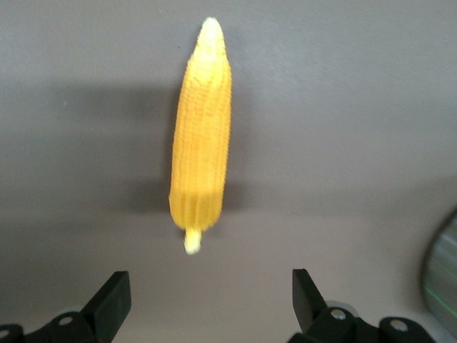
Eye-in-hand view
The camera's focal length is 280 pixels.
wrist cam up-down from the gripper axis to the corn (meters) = 0.09 up
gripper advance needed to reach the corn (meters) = 0.07
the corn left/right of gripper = left
